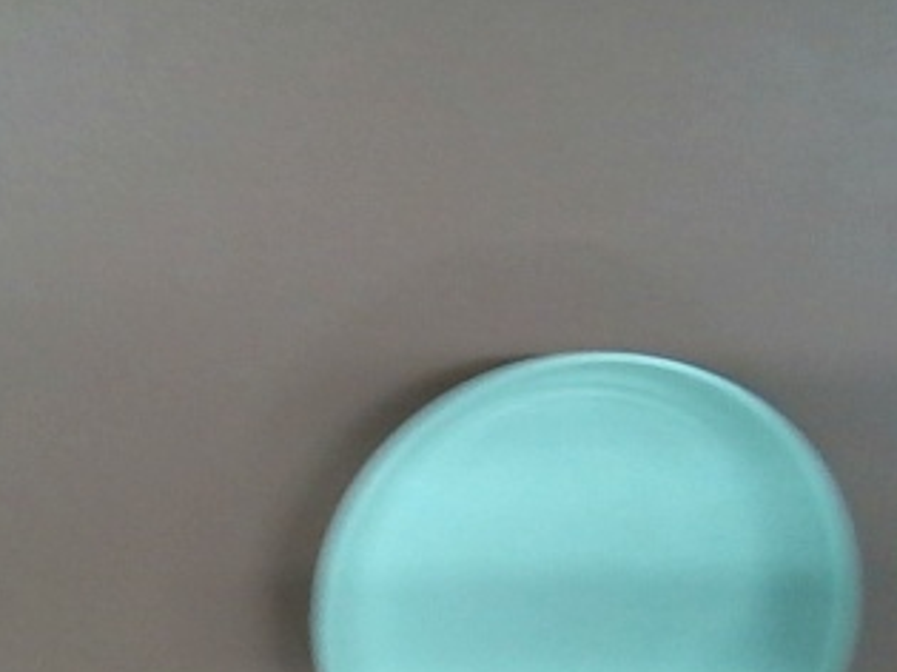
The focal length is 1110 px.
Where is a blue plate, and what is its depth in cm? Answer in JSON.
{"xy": [588, 573], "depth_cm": 42.0}
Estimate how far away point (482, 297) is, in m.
0.401
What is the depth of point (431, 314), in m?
0.402
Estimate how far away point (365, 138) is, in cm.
38.8
